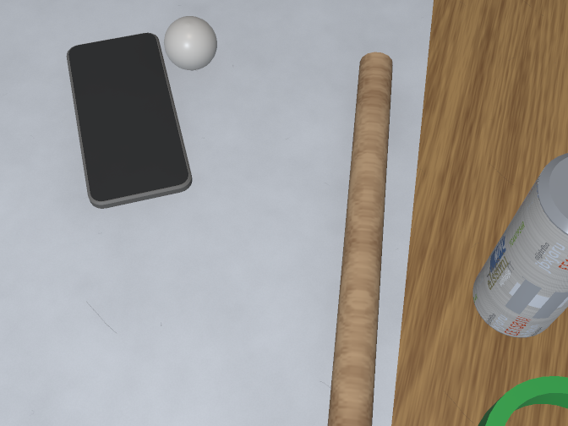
(1) From where the camera stands, is the phone at (127,121) or the can at (559,242) closer?
Solution: The can is in front.
(2) Which is farther away in this picture, the spot at pixel (559,253) or the ball at (190,43)?
Solution: The ball at (190,43) is deeper.
(3) Compare the spot at pixel (502,410) with the spot at pixel (128,83): which one is closer to the camera?
Solution: Closer: the spot at pixel (502,410)
(4) dist the can at (559,242) to the ball at (190,43)?
Solution: Roughly 29.7 centimetres in a straight line.
(5) Which would the camera see as farther away: the spot at pixel (553,231) or the spot at pixel (357,237)?
Solution: The spot at pixel (357,237) is more distant.
(6) When you look at this photo, can you tell me which of the two, the spot at pixel (348,330) or the spot at pixel (249,24), is positioned farther away from the camera that took it?
Solution: Looks like the spot at pixel (249,24).
(7) Can you measure the phone at (127,121) to the spot at pixel (249,24)?
Solution: roughly 13.6 centimetres
(8) What's the spatial distance between the spot at pixel (502,410) and the spot at pixel (348,330)?
Solution: About 9.6 centimetres apart.
